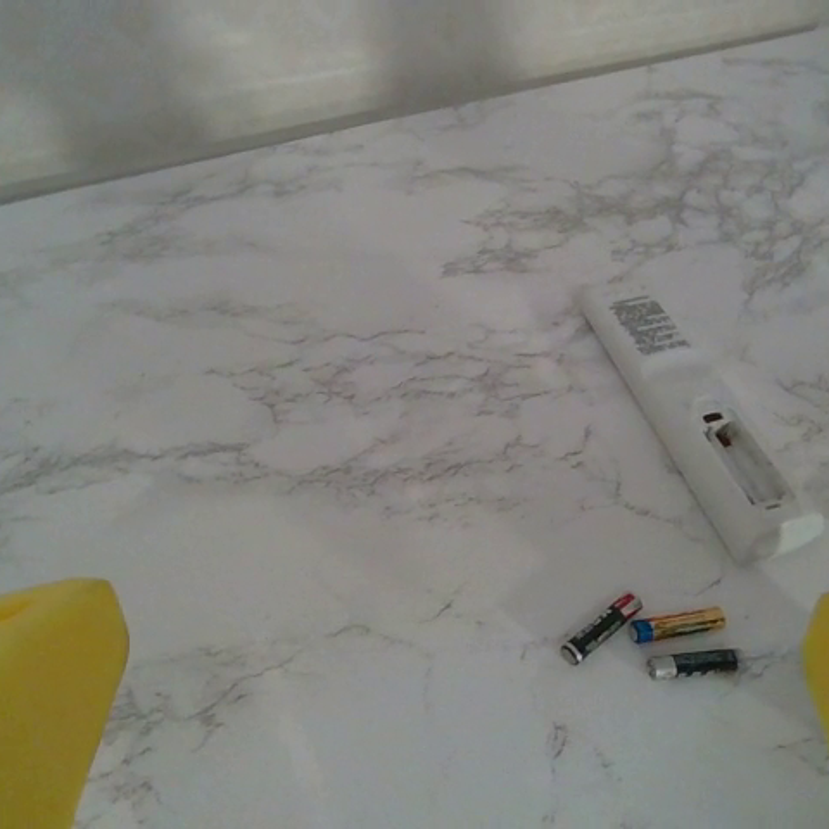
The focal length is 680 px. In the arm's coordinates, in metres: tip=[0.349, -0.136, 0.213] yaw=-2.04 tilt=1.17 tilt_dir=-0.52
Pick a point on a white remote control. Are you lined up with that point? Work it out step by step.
White remote control: pixel (762, 518)
Going straight down, the gripper lands at: (413, 806)
Offset right in the image ≈ 0.158 m
Offset up in the image ≈ 0.118 m
Image right, in the arm's axes = (cos(yaw), sin(yaw)) = (cos(-2.04), sin(-2.04)) = (-0.452, -0.892)
Image up, in the arm's axes = (-sin(yaw), cos(yaw)) = (0.892, -0.452)
Move = offset right * image right + offset up * image up = 0.158 * (-0.452, -0.892) + 0.118 * (0.892, -0.452) = (0.034, -0.194) m
Target = tip + move = (0.349, -0.136) + (0.034, -0.194) = (0.383, -0.330) m
Length of the move = sqrt(0.034^2 + (-0.194)^2) = 0.197 m
Lined up (within 0.02 m)? 0.197 >= 0.02, so no
